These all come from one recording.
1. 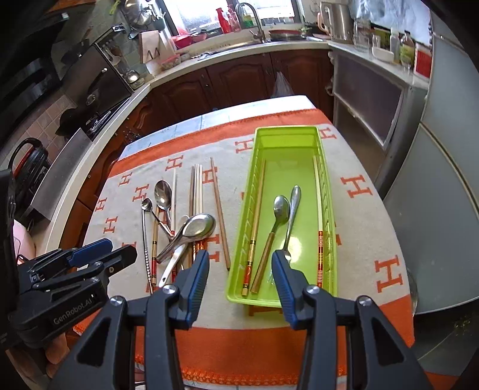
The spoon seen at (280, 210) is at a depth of 258mm.
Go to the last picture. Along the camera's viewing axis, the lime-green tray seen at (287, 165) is 318mm out.
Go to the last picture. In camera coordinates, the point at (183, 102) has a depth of 952mm.
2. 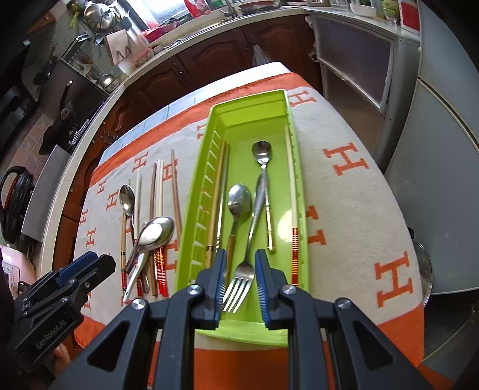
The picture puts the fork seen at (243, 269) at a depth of 180mm.
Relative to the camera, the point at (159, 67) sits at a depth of 703mm.
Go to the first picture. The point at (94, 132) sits 572mm from the camera.
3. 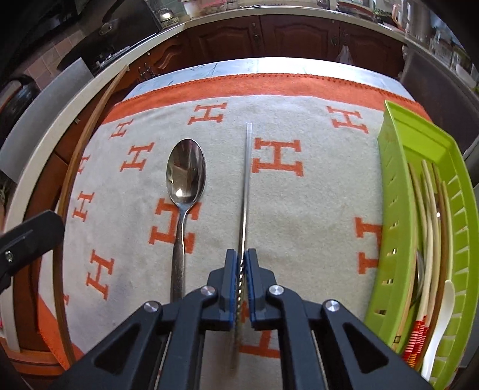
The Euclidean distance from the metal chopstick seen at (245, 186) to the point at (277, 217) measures 39mm.
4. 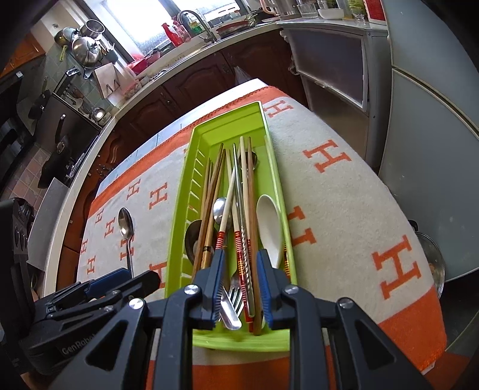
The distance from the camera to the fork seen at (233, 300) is 156mm.
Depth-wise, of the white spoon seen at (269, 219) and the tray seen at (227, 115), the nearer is the white spoon.
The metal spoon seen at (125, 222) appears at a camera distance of 291mm.
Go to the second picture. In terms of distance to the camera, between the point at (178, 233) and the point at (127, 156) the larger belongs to the point at (127, 156).
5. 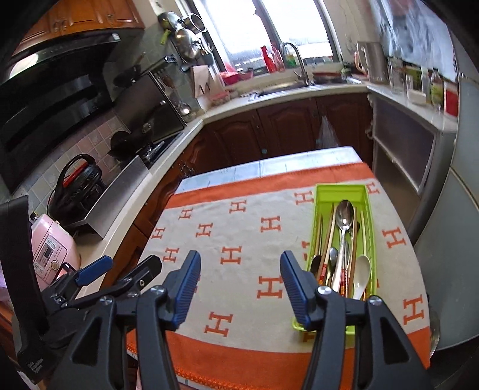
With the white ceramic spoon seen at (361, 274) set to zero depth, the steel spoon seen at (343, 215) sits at 81mm.
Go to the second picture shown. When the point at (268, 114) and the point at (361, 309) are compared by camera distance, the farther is the point at (268, 114).
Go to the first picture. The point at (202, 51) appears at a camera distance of 1032mm.
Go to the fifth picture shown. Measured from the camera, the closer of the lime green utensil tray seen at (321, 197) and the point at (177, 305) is the point at (177, 305).
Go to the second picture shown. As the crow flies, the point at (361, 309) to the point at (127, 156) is 542mm.
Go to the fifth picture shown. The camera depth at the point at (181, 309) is 78mm.
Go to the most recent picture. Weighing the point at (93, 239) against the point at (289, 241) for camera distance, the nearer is the point at (289, 241).
